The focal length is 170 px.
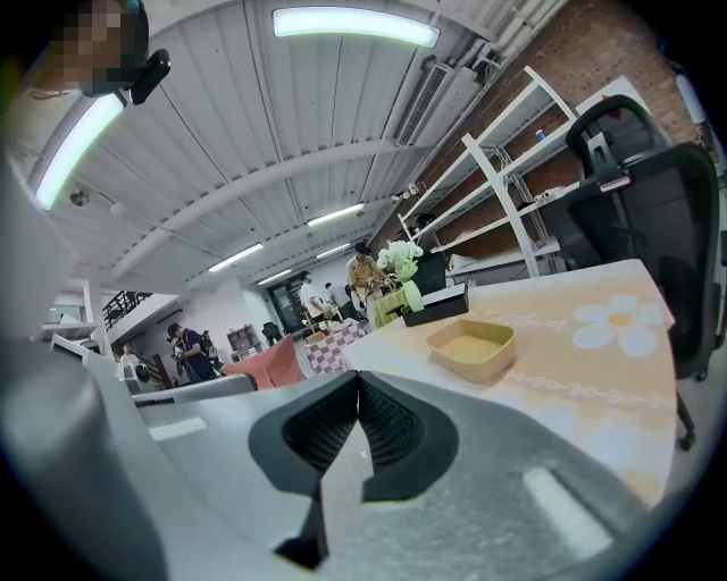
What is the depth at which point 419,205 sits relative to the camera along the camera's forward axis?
8.751 feet

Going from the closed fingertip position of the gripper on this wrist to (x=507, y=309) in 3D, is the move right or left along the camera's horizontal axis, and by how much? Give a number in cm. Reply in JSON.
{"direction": "right", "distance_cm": 38.7}

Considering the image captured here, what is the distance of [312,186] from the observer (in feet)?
8.82

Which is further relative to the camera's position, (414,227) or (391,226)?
(391,226)

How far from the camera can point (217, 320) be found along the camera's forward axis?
3978 millimetres

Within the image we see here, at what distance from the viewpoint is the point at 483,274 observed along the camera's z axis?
2.42 metres

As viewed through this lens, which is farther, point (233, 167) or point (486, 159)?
point (233, 167)

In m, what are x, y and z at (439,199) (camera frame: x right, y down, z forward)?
(1.407, -1.536, 2.688)

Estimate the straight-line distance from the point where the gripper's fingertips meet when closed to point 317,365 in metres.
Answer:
1.71

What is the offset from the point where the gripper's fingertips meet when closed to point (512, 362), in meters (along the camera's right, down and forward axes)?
(0.247, 0.067, 0.096)

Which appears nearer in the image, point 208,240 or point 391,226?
point 208,240

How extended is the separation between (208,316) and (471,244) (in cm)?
651.6

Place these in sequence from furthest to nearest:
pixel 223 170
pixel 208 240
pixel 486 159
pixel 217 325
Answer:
pixel 217 325 → pixel 208 240 → pixel 223 170 → pixel 486 159

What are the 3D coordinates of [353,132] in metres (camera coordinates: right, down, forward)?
(-0.074, -2.068, 1.850)

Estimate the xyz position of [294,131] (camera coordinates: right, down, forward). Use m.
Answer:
(-0.740, -1.779, 1.500)

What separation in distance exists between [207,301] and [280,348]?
4.55m

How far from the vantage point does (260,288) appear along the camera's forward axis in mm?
4798

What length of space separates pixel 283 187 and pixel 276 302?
11.011 ft

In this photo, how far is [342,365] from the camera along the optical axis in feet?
5.35

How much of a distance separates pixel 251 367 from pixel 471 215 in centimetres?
340.2

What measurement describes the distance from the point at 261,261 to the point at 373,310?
3.68 metres

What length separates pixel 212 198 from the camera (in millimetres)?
1653

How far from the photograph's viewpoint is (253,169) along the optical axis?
1.76 metres

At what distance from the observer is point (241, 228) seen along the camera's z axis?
278.3cm

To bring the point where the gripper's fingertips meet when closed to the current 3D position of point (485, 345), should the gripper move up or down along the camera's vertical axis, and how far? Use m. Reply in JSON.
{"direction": "down", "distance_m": 0.063}

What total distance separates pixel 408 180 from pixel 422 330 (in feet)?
12.64

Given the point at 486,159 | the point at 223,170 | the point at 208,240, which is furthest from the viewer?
the point at 208,240
